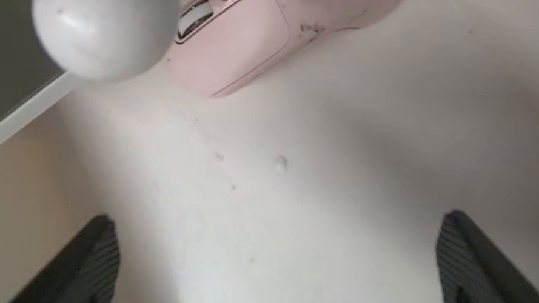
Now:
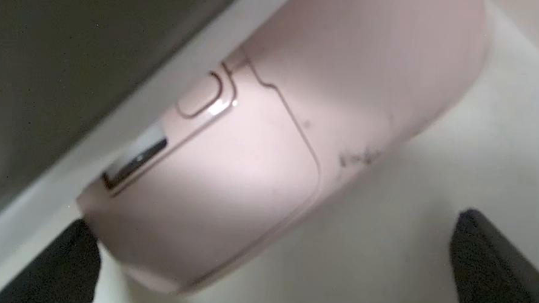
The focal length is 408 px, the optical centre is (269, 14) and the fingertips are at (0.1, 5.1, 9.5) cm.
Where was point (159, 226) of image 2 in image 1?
[201, 59]
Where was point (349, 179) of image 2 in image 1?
[306, 39]
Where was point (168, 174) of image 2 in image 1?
[210, 30]
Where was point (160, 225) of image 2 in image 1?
[202, 58]
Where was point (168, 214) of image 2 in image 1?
[207, 52]
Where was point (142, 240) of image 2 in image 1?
[192, 67]
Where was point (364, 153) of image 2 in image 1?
[314, 25]
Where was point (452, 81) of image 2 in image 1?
out of view
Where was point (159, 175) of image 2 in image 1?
[206, 30]
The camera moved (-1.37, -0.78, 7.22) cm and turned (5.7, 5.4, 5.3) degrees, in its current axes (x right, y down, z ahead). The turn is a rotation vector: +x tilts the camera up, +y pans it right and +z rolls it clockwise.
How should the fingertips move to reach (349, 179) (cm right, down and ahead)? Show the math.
Same point in image 1: (306, 39)
Lens distortion: small, but non-square pixels can throw off triangulation
Estimated depth: about 7.7 cm
Right of the camera: about 1.5 cm
Down from the camera: about 2.9 cm
From the fingertips = (right, down, depth) - fingertips = (1.5, 2.9, 7.7) - (0.1, 5.1, 9.5) = (1.4, -2.2, -1.8) cm
Between the fingers? no
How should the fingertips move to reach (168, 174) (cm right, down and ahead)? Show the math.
Same point in image 1: (210, 30)
Lens distortion: small, but non-square pixels can throw off triangulation
Estimated depth: about 7.6 cm
Right of the camera: about -1.9 cm
Down from the camera: about 2.8 cm
From the fingertips = (right, down, depth) - fingertips = (-1.9, 2.8, 7.6) - (0.1, 5.1, 9.5) = (-2.0, -2.3, -1.9) cm
Between the fingers? no
